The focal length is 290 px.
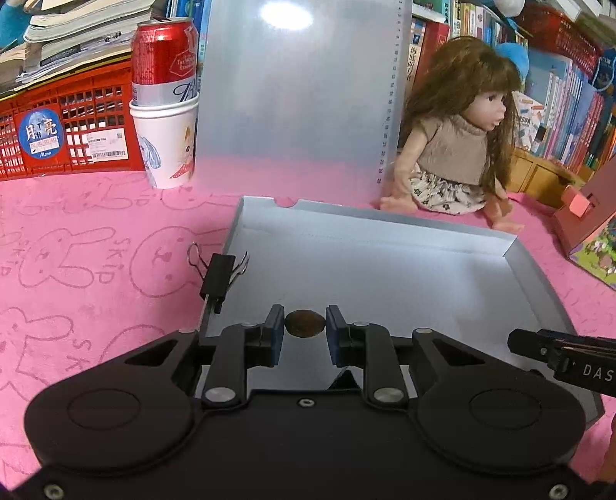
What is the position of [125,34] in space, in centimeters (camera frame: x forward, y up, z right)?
(19.5, 21.9, -19.0)

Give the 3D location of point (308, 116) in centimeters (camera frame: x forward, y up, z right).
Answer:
(28.6, 13.4, 0.2)

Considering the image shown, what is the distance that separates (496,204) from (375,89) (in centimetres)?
21.3

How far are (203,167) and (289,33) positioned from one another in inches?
6.82

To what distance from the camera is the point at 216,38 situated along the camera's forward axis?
23.7 centimetres

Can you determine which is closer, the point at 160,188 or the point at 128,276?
the point at 128,276

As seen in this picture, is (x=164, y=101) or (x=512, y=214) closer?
(x=164, y=101)

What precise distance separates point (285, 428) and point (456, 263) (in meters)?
0.25

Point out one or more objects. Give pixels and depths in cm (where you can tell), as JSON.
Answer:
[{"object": "crate", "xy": [69, 127]}, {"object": "can", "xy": [165, 58], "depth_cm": 19.2}, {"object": "white cup", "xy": [169, 146], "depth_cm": 25.6}]

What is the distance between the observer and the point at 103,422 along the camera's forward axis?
0.04 metres

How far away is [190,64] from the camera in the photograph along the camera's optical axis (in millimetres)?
217

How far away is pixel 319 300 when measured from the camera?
202 mm

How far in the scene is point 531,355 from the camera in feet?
0.47

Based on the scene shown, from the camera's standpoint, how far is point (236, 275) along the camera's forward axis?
0.669 feet

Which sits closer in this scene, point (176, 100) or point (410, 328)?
point (410, 328)

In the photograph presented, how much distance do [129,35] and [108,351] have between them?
0.976 feet

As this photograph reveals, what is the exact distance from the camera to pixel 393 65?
267 millimetres

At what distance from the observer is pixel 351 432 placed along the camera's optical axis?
4.8 centimetres
